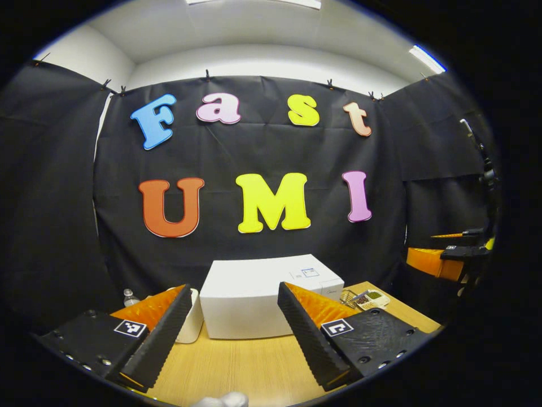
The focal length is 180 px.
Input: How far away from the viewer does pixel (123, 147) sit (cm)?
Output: 60.6 cm
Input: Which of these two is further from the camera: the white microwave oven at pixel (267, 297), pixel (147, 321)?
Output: the white microwave oven at pixel (267, 297)
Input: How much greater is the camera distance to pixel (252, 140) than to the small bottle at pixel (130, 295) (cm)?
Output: 44.6 cm
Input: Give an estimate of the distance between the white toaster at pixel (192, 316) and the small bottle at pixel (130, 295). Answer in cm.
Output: 20.4 cm
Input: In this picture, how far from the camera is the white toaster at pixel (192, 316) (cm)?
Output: 39.0 cm
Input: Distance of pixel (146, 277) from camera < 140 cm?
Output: yes
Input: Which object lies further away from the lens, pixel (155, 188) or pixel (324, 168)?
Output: pixel (324, 168)
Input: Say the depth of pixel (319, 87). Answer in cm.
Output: 90.5 cm
